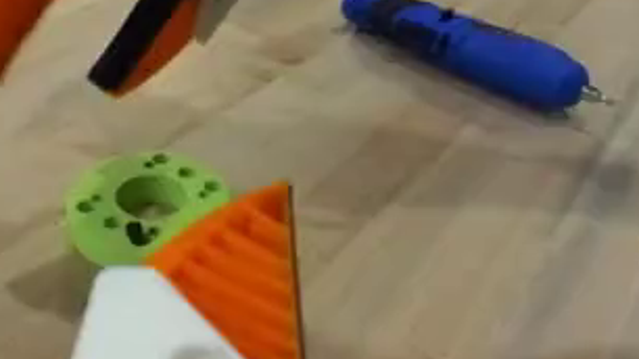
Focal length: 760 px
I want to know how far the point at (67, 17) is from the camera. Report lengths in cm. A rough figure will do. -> The depth is 60 centimeters.
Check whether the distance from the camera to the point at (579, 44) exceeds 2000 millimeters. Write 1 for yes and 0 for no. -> 0
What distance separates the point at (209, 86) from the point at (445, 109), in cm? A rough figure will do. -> Approximately 17 centimeters.
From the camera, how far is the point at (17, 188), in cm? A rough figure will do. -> It's 43 centimeters away.
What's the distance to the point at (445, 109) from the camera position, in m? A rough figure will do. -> Looks like 0.56 meters.
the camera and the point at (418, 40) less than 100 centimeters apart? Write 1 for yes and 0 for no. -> 1
